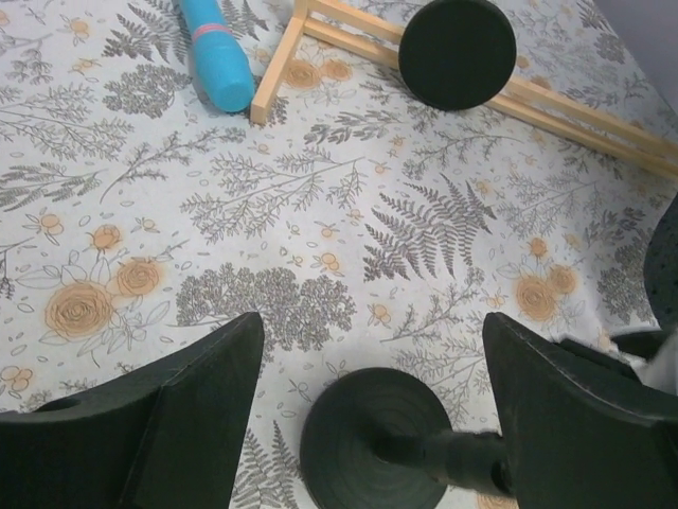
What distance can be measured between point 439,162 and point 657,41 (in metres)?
0.464

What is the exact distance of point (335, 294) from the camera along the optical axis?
0.366 m

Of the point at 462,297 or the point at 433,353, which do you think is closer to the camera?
the point at 433,353

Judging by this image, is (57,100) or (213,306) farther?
(57,100)

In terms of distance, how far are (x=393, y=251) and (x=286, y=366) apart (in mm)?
133

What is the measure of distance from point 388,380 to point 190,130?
26.4 centimetres

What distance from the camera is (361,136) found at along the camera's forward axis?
1.446ft

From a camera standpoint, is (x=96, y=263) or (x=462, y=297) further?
(x=462, y=297)

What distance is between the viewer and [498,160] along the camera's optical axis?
1.538 feet

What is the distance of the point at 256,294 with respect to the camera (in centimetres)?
35.2

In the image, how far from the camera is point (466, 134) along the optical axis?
47.4 centimetres

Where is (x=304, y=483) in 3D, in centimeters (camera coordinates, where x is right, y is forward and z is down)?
(-2.2, 30.3, 15.2)

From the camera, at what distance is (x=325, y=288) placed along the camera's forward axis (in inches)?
14.40

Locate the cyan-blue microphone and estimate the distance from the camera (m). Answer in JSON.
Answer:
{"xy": [215, 51], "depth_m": 0.390}

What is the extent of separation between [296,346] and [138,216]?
15.4 centimetres

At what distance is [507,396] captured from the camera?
11.8 centimetres

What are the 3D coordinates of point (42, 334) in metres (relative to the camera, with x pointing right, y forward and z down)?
(-0.190, 0.310, 0.052)

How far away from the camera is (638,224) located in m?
0.478
